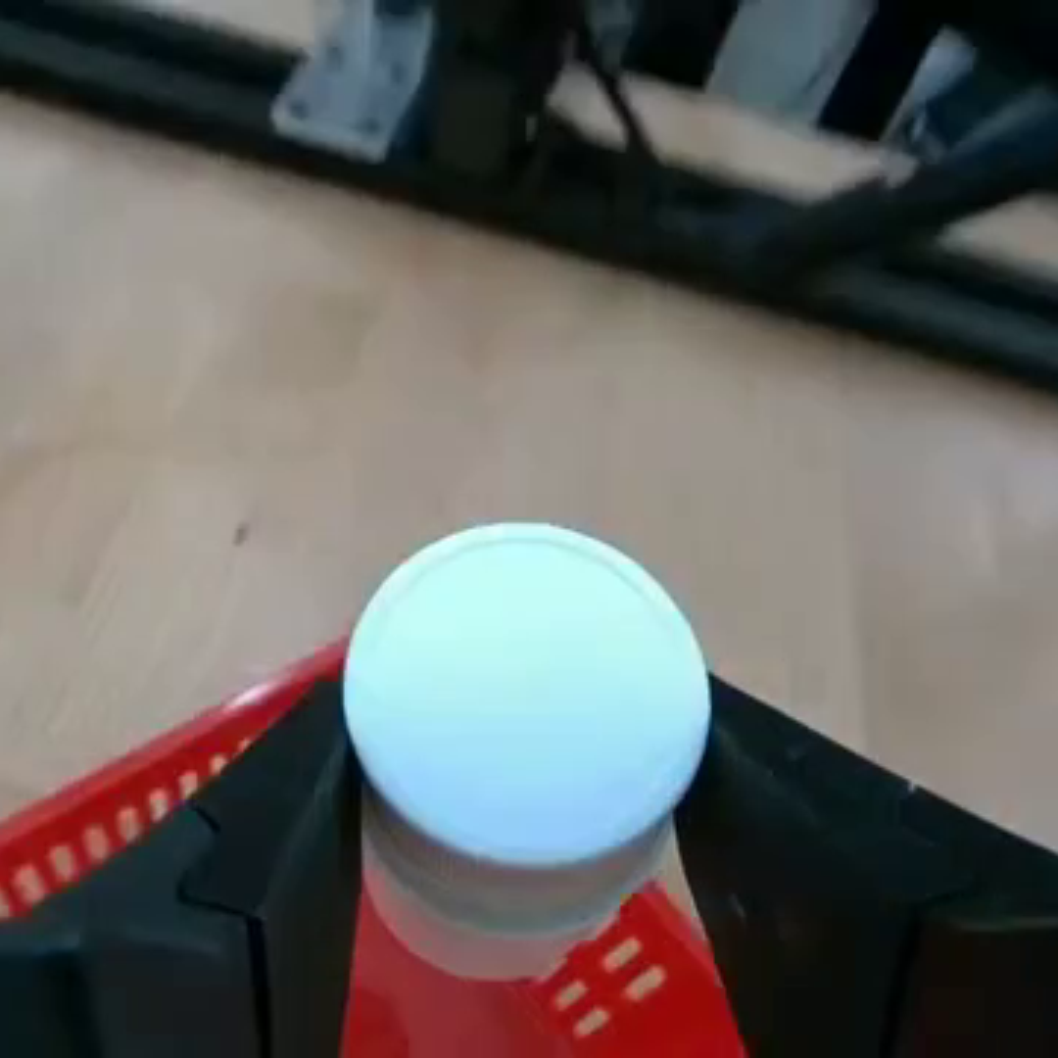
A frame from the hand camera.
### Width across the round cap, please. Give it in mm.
34 mm.

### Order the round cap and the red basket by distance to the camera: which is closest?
The round cap.

